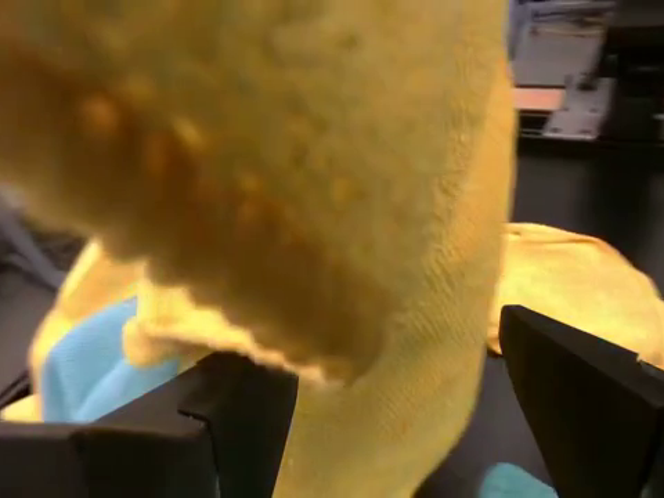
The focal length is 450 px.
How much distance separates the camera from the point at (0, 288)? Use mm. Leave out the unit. 2155
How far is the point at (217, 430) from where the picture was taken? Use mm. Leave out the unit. 64
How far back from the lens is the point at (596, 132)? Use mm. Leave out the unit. 452
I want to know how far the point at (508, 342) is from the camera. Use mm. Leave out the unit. 99
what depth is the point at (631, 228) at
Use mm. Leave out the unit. 361
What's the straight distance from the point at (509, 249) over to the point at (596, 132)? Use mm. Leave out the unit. 220
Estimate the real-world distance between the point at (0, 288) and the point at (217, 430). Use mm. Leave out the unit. 2590
